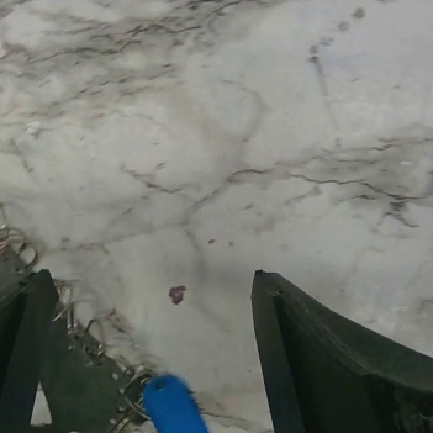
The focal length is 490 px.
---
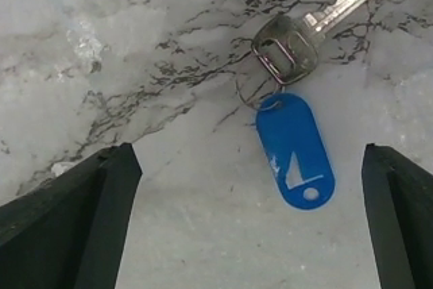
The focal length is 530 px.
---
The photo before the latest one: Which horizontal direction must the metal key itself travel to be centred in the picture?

right

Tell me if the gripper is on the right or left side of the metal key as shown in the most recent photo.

left

